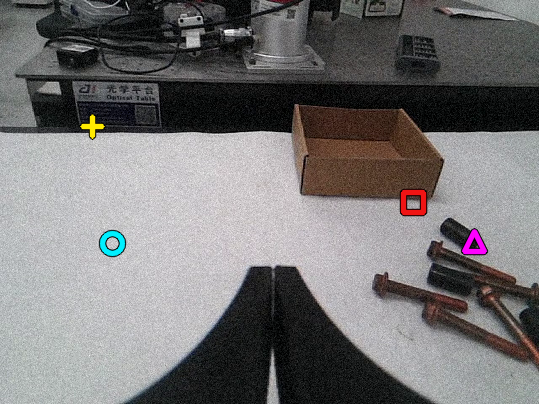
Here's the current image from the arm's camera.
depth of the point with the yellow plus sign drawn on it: 634 mm
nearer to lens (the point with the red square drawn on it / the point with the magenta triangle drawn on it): The point with the magenta triangle drawn on it
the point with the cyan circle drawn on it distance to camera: 387 mm
